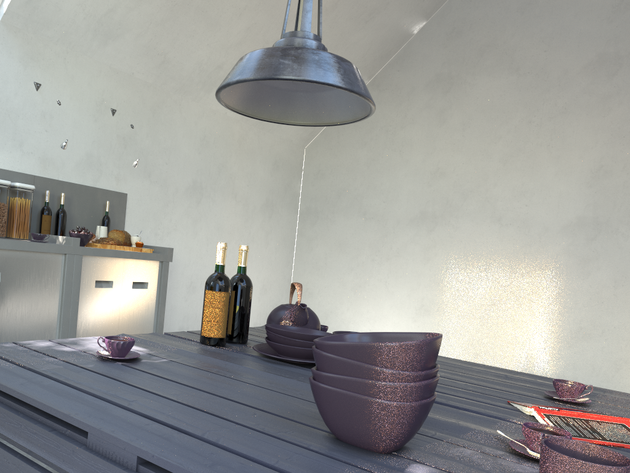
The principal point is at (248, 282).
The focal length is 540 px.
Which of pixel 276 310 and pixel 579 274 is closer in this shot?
pixel 276 310

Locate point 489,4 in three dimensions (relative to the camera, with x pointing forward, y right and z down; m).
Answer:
(4.82, 2.18, -2.49)

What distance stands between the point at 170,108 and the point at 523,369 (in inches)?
145

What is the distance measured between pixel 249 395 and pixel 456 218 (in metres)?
4.30

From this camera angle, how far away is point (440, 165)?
506cm

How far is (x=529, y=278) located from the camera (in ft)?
15.0

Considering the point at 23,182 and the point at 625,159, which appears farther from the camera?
the point at 625,159

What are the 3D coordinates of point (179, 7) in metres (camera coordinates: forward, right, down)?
(3.77, -0.46, -1.93)

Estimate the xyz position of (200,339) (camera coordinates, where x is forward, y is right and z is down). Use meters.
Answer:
(1.80, -0.16, 0.19)

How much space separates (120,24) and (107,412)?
3.40 m

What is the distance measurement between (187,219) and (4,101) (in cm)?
176

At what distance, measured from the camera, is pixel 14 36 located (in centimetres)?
334

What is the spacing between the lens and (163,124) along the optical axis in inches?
172

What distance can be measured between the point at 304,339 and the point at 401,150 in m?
4.21

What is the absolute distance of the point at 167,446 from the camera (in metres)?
0.85

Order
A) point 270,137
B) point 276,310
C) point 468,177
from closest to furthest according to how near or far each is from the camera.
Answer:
1. point 276,310
2. point 468,177
3. point 270,137

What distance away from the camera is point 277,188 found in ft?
18.6

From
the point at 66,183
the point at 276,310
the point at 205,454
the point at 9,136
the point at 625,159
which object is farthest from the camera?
the point at 625,159

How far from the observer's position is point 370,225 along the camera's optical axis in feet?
18.0

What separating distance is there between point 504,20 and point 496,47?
23cm

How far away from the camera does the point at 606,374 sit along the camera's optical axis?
4.22 metres

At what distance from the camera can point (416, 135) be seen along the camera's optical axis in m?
5.21

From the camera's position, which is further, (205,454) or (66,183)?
(66,183)
